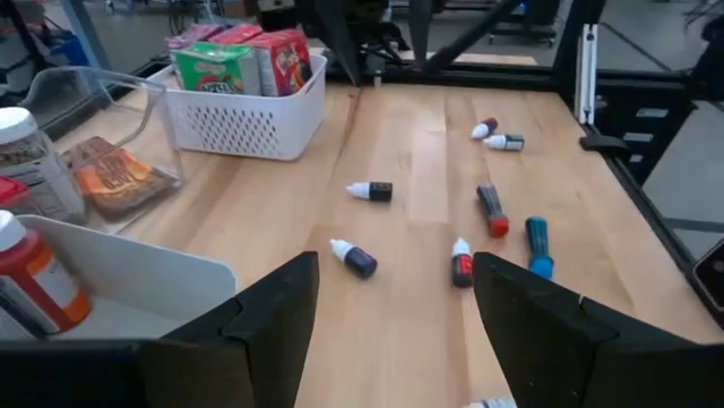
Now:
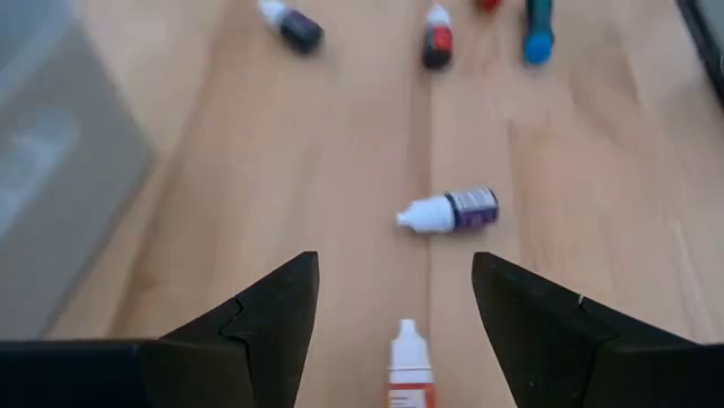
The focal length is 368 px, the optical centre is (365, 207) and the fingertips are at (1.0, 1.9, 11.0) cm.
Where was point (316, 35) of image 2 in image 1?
[371, 266]
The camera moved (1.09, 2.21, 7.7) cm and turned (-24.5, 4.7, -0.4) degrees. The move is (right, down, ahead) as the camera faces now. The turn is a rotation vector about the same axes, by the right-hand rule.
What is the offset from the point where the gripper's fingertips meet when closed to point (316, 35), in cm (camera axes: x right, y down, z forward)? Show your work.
Same point in image 1: (371, 266)
Lens distortion: small
With the camera's turn undone = (371, 266) rotated by (24.5, -4.7, 0.4) degrees = (340, 105)
Shift in y = 105 − 35 = 70 px
Pixels from centre = 105 − 207 = -102 px
Depth = (focal length × move down − pixels from centre × move ahead) / shift = (368 × 2.21 − (-102) × 7.7) / 70 = (813.28 − (-785.4)) / 70 = 1598.68 / 70 = 22.8 cm
Right of the camera = (x − centre x) × depth / focal length = (316 − 365) × 22.8 / 368 = -3.0 cm
Down from the camera = (y − centre y) × depth / focal length = (35 − 207) × 22.8 / 368 = -10.7 cm
Offset = (right, down, depth) − fingertips = (-3.0, -10.7, 22.8) − (1.0, 1.9, 11.0) = (-4.0, -12.6, 11.8) cm
Would closing now pinch that exact spot? no
